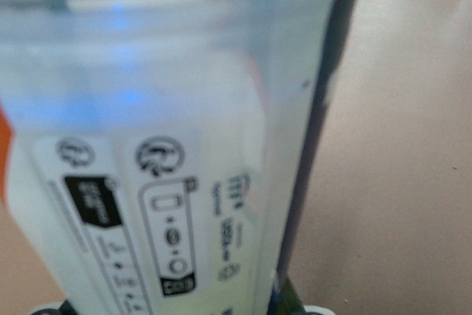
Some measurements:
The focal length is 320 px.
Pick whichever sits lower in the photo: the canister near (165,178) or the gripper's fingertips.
the gripper's fingertips
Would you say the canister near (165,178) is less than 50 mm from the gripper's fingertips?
nope
